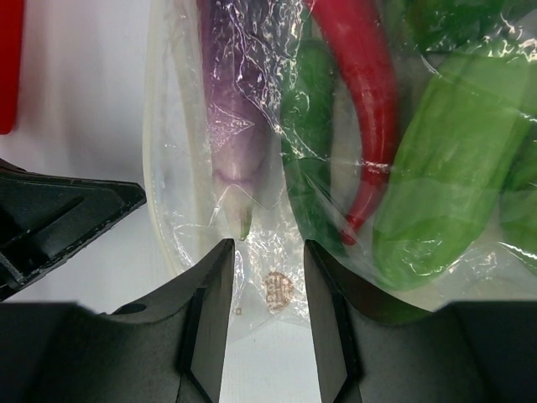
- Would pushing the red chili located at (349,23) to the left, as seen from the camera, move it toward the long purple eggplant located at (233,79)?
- yes
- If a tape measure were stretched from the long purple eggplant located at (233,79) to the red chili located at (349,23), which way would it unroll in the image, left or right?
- right
